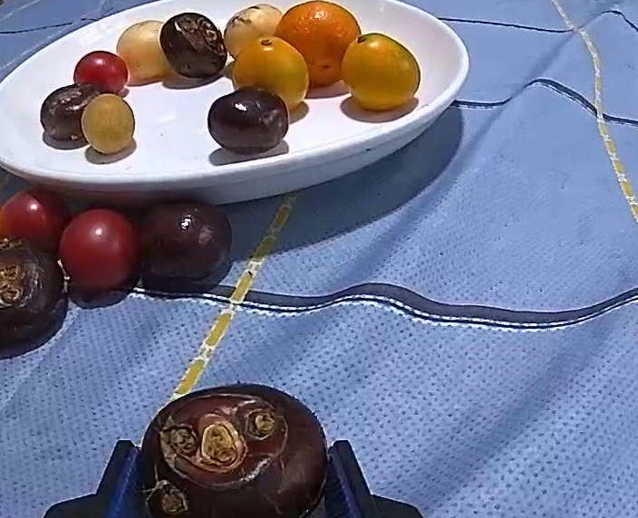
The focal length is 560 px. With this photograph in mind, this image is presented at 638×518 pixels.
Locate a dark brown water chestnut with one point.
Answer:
(235, 466)

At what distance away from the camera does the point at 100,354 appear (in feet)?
0.56

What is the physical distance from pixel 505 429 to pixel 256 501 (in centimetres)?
7.5

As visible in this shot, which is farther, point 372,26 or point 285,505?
point 372,26

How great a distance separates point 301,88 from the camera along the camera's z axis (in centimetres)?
25.9

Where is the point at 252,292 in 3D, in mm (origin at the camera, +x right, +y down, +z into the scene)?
(-23, 11, 191)

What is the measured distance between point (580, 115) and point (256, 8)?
0.616 feet

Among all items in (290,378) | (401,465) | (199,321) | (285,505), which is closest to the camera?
(285,505)

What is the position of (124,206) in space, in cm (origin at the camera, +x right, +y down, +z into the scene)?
(-7.1, -2.0, 19.6)

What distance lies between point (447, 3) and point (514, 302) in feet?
1.22

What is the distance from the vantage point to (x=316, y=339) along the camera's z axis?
171 millimetres

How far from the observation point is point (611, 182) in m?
0.23

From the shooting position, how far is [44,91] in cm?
29.8

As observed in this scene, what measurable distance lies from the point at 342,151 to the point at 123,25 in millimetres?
245

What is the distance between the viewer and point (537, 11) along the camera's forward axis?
44.6 centimetres

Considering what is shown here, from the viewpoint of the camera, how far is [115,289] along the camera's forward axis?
0.639 feet

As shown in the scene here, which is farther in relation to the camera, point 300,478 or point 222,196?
point 222,196

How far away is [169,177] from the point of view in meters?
0.18
